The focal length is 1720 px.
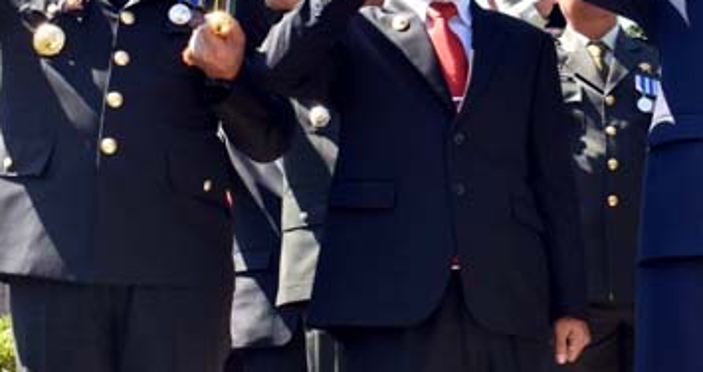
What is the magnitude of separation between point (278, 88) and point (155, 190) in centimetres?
38

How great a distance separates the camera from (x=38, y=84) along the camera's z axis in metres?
4.12

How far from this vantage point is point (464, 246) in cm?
411

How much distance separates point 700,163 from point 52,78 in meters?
1.53

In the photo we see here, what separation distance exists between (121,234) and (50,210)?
17cm

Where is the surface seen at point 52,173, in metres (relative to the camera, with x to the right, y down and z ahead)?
(-0.68, -0.03, 4.03)

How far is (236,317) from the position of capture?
21.6 feet

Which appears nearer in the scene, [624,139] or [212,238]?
[212,238]

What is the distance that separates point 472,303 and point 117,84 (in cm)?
97

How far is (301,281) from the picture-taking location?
543 cm

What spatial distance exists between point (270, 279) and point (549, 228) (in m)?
2.36

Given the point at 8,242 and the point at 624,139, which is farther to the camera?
the point at 624,139

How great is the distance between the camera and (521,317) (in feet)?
13.5

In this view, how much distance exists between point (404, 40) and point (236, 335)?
2438 millimetres

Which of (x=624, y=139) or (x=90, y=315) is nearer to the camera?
(x=90, y=315)

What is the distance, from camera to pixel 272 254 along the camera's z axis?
6.55 meters

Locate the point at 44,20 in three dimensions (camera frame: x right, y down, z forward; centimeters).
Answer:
(-72, -39, 414)

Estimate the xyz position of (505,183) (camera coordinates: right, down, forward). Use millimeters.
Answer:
(380, -7, 4238)

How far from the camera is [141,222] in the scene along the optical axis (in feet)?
13.2

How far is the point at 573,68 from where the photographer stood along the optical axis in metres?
6.18

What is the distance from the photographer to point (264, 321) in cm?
644
